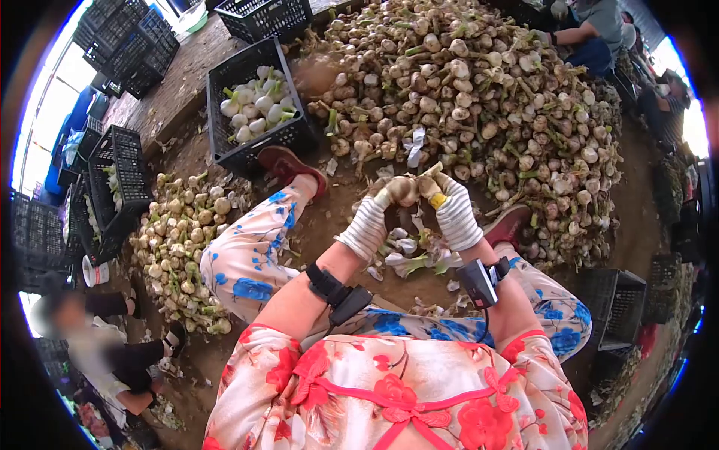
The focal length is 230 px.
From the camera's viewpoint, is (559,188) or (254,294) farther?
(559,188)

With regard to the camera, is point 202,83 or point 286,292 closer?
point 286,292

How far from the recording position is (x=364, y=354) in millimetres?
211

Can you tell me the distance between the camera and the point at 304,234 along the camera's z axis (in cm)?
69.7

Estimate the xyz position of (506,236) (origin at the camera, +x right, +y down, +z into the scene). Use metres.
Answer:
(0.409, 0.057, 0.565)

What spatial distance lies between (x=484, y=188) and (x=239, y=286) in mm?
735

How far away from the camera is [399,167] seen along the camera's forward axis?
2.339 ft

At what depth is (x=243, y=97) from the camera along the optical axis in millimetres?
636

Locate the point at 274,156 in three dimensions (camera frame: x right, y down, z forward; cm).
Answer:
(-25.4, -17.0, 61.4)

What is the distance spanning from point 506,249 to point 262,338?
60.7 cm

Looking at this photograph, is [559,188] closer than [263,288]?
No

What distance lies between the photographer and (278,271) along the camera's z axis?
38.9cm

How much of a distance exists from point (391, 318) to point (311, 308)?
0.445 ft

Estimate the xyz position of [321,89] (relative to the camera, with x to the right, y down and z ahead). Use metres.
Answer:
(-0.155, -0.474, 0.764)

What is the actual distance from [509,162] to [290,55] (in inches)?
38.72

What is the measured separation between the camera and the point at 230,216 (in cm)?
70.8

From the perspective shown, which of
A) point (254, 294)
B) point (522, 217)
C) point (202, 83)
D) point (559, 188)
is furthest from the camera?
point (202, 83)

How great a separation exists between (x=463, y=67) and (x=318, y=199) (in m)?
0.582

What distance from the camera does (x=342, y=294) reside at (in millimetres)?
318

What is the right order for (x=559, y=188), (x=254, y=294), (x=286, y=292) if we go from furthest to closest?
(x=559, y=188), (x=254, y=294), (x=286, y=292)

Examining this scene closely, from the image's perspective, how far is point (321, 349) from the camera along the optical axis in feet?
0.753

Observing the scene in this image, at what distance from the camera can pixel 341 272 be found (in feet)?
1.056

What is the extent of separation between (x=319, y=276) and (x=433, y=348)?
0.178m
